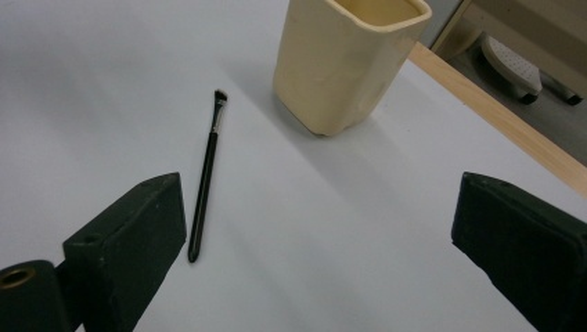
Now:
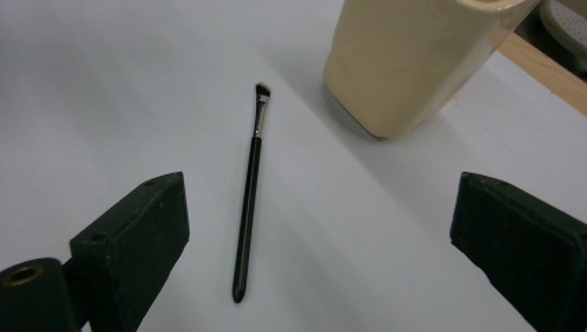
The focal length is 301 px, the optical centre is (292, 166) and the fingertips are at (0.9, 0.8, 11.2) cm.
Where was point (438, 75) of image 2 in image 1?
[353, 80]
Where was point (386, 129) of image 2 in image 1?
[323, 127]
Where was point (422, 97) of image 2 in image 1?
[346, 99]
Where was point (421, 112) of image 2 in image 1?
[349, 113]
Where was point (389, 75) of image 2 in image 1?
[319, 81]
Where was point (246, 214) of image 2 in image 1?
[202, 193]
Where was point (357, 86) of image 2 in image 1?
[298, 92]
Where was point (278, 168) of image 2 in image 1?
[232, 158]
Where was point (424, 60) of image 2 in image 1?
[341, 68]
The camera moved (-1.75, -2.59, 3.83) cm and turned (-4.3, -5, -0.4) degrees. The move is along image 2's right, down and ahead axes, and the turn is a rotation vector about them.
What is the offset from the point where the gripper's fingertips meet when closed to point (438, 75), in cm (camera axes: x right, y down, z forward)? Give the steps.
Match in image 1: (353, 80)
Lens distortion: small
With the camera's turn undone = (353, 80) rotated by (4.3, 5, 0.4) degrees = (384, 53)
Disparity in x = 384 − 438 = -54 px
Pixels from centre = 384 − 292 = 92 px
Depth = (focal length × move right − pixels from centre × move ahead) / disparity = (301 × (-1.75) − 92 × 3.83) / (-54) = (-526.75 − 352.36) / (-54) = -879.11 / (-54) = 16.3 cm
Right of the camera = (x − centre x) × depth / focal length = (438 − 292) × 16.3 / 301 = 7.9 cm
Down from the camera = (y − centre y) × depth / focal length = (75 − 166) × 16.3 / 301 = -4.9 cm
Offset = (right, down, depth) − fingertips = (7.9, -4.9, 16.3) − (0.9, 0.8, 11.2) = (7.0, -5.7, 5.1) cm
Between the fingers? no
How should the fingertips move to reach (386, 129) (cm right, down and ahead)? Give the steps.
Match in image 1: (323, 127)
Lens distortion: small
With the camera's turn undone = (323, 127) rotated by (4.3, 5, 0.4) degrees = (351, 103)
Disparity in x = 351 − 386 = -35 px
Pixels from centre = 351 − 292 = 59 px
Depth = (focal length × move right − pixels from centre × move ahead) / disparity = (301 × (-1.75) − 59 × 3.83) / (-35) = (-526.75 − 225.97) / (-35) = -752.72 / (-35) = 21.5 cm
Right of the camera = (x − centre x) × depth / focal length = (386 − 292) × 21.5 / 301 = 6.7 cm
Down from the camera = (y − centre y) × depth / focal length = (129 − 166) × 21.5 / 301 = -2.6 cm
Offset = (right, down, depth) − fingertips = (6.7, -2.6, 21.5) − (0.9, 0.8, 11.2) = (5.8, -3.4, 10.3) cm
Between the fingers? no
